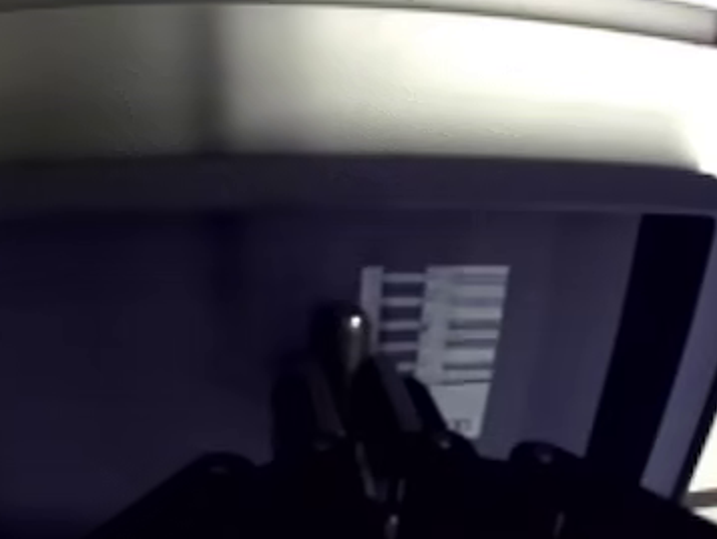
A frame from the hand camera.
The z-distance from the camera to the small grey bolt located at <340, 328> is 177 millimetres.
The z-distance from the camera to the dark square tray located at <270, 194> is 147 millimetres.
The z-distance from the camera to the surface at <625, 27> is 175 millimetres.
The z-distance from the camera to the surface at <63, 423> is 184 millimetres.
